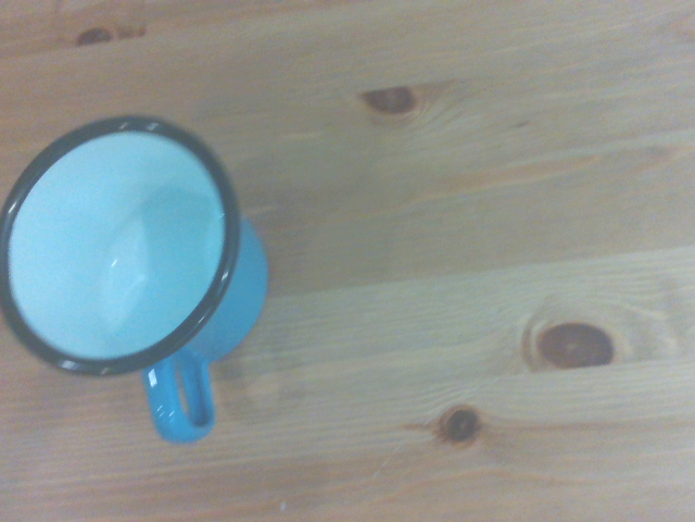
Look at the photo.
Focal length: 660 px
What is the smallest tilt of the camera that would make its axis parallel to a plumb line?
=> 13 degrees.
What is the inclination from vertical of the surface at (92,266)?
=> 25 degrees.
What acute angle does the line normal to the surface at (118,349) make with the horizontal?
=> 27 degrees.
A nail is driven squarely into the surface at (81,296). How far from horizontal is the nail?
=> 25 degrees.
